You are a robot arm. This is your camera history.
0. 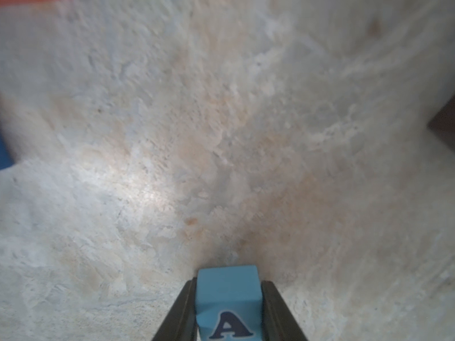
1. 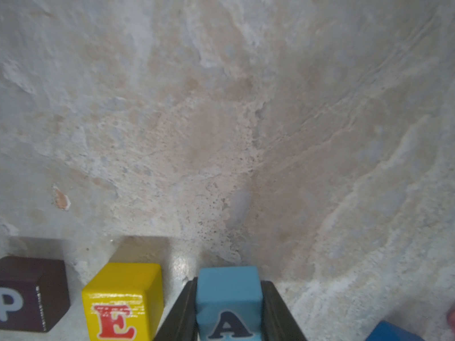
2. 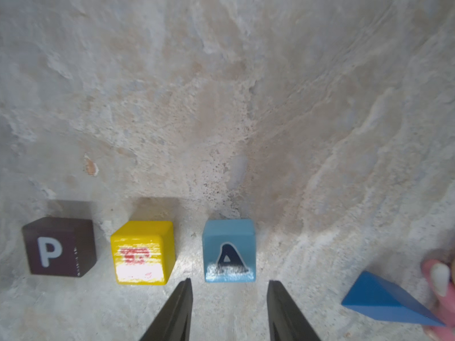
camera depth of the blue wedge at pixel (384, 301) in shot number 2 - 10 cm
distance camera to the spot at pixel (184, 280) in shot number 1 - 10 cm
